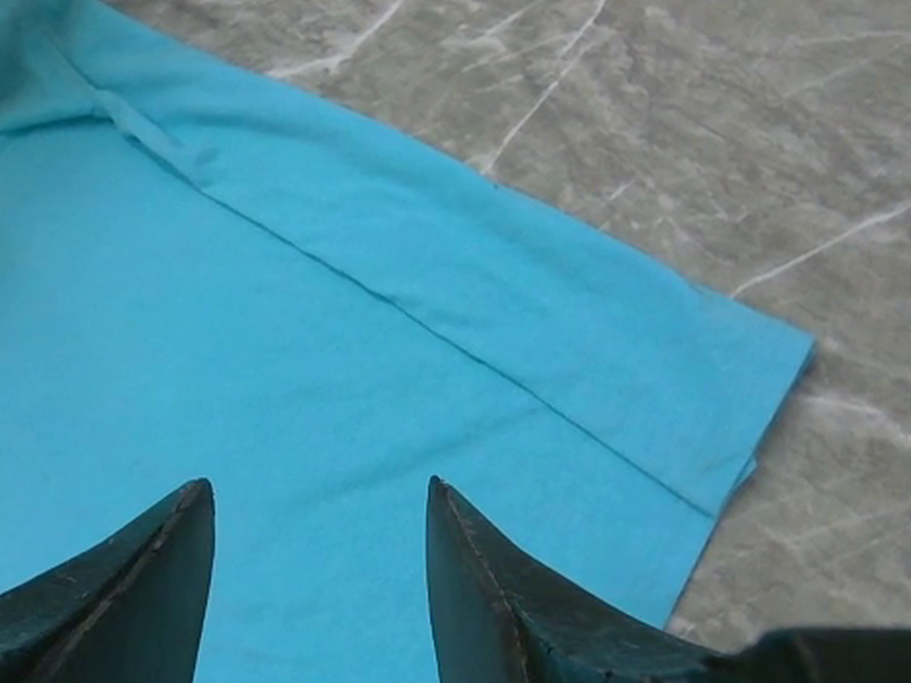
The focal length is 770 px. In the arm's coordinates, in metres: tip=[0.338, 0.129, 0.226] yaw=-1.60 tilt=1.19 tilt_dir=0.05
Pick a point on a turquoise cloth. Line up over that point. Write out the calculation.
Turquoise cloth: pixel (86, 292)
Where the gripper would land: (428, 585)
Gap right in the picture: about -0.186 m
Gap up in the picture: about 0.161 m
Picture right, in the arm's axes = (cos(yaw), sin(yaw)) = (cos(-1.60), sin(-1.60)) = (-0.029, -1.000)
Picture up, in the arm's axes = (-sin(yaw), cos(yaw)) = (1.000, -0.029)
Move = gap right * picture right + gap up * picture up = -0.186 * (-0.029, -1.000) + 0.161 * (1.000, -0.029) = (0.166, 0.181) m
New position = tip + move = (0.338, 0.129) + (0.166, 0.181) = (0.504, 0.310) m
Length of the move = sqrt(0.166^2 + 0.181^2) = 0.246 m
Lined up already (within 0.02 m)? 0.246 >= 0.02, so no
